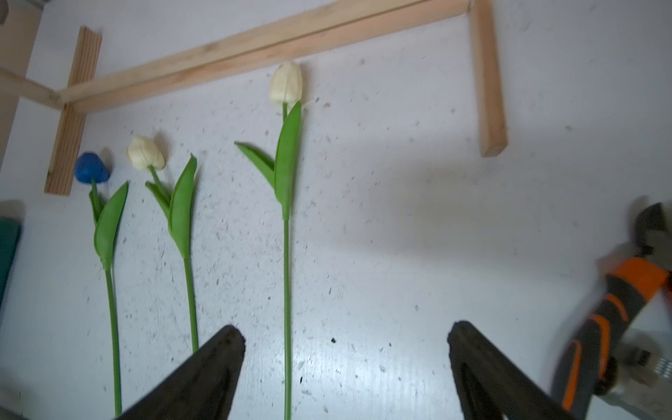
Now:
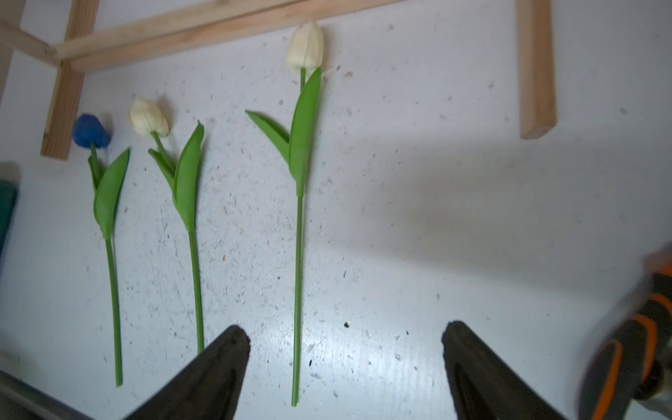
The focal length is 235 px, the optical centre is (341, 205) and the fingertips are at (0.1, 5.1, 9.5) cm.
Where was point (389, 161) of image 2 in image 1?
[366, 183]
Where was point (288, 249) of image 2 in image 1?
[277, 270]
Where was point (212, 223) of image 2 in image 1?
[206, 249]
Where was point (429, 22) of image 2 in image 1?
[395, 56]
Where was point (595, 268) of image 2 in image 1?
[558, 267]
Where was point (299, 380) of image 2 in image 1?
[290, 398]
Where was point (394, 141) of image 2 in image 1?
[370, 164]
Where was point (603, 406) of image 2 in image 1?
[568, 403]
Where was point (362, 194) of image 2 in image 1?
[343, 215]
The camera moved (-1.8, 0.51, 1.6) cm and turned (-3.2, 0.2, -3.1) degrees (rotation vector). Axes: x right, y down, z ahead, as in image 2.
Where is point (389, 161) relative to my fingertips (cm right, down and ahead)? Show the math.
Match in image 1: (366, 183)
Lens distortion: small
Without the rotation = (366, 183) rotated by (3.2, -0.2, 3.1) degrees = (367, 171)
Shift in x = 367 − 389 = -22 px
Pixels from centre = 367 − 341 = 26 px
Depth = (focal length × move right − pixels from centre × move ahead) ÷ shift = (235 × (-1.8) − 26 × 1.6) ÷ (-22) = (-423 − 41.6) ÷ (-22) = -464.6 ÷ (-22) = 21.1 cm
Right of the camera ≈ 4.3 cm
Down from the camera ≈ -3.7 cm
Offset = (right, down, depth) − fingertips = (4.3, -3.7, 21.1) − (0.1, 5.1, 9.5) = (4.2, -8.8, 11.6) cm
If I closed now, would that point be between the fingertips? no
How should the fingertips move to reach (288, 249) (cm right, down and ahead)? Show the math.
Match in image 1: (277, 270)
Lens distortion: small
Without the rotation = (277, 270) rotated by (3.2, -0.2, 3.1) degrees = (274, 253)
Shift in x = 274 − 288 = -14 px
Pixels from centre = 274 − 341 = -67 px
Depth = (focal length × move right − pixels from centre × move ahead) ÷ shift = (235 × (-1.8) − (-67) × 1.6) ÷ (-14) = (-423 − (-107.2)) ÷ (-14) = -315.8 ÷ (-14) = 22.6 cm
Right of the camera ≈ -5.1 cm
Down from the camera ≈ 4.0 cm
Offset = (right, down, depth) − fingertips = (-5.1, 4.0, 22.6) − (0.1, 5.1, 9.5) = (-5.2, -1.1, 13.1) cm
If I closed now, would that point be between the fingertips? no
